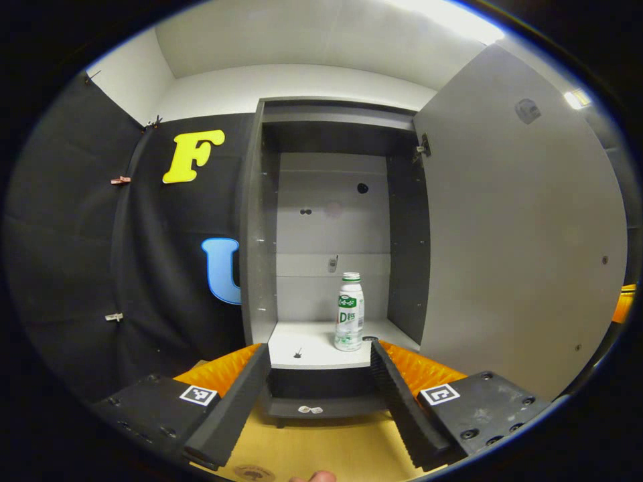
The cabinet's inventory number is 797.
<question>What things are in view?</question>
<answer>A grey cabinet, a white and green bottle, a yellow letter F, a blue letter U, black cloth with clips, and a gripper with orange parts are in view.</answer>
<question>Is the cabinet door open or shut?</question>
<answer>Open.</answer>
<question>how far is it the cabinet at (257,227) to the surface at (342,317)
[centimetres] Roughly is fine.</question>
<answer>28 cm</answer>
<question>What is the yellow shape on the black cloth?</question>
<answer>It is a letter F.</answer>
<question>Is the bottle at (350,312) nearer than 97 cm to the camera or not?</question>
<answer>Yes</answer>
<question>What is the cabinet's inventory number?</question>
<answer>The cabinet's inventory number is 797.</answer>
